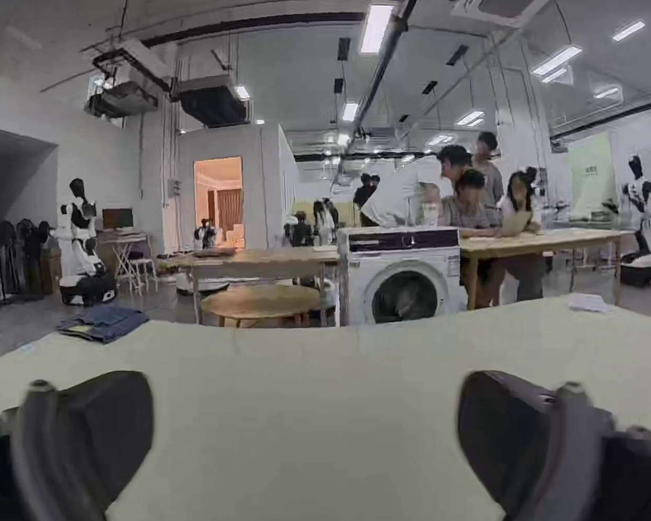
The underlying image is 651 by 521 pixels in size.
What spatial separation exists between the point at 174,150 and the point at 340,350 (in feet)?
21.080

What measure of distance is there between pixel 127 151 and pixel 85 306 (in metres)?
3.824

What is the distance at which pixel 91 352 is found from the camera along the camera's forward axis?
2.017 feet

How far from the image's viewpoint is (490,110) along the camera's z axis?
6.018 metres

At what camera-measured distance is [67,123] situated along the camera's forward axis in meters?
3.217

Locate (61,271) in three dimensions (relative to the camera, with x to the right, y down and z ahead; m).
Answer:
(-4.021, 0.278, 3.347)

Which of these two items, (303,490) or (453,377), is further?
(453,377)

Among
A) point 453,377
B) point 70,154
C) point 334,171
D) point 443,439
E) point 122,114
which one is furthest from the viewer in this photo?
point 334,171

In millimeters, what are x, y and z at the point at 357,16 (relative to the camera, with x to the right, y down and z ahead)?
(501, -3258, 3092)

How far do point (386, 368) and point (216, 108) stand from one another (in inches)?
224.84

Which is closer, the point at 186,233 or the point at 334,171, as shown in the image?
the point at 186,233

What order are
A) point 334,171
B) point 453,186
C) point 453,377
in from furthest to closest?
point 334,171
point 453,186
point 453,377

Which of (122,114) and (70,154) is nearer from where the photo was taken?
(70,154)

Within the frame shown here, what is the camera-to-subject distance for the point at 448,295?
1.455 m

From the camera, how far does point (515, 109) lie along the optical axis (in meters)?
5.237

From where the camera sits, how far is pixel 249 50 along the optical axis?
572.4cm

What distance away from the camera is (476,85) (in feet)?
20.051

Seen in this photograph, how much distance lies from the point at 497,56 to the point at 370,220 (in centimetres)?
650.0

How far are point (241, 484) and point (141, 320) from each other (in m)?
0.797

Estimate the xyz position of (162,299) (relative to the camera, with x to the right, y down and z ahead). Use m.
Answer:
(-2.014, 0.530, 3.327)

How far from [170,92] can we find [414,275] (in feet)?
18.929

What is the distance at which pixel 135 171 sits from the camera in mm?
5167

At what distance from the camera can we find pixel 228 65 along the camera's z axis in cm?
613.7
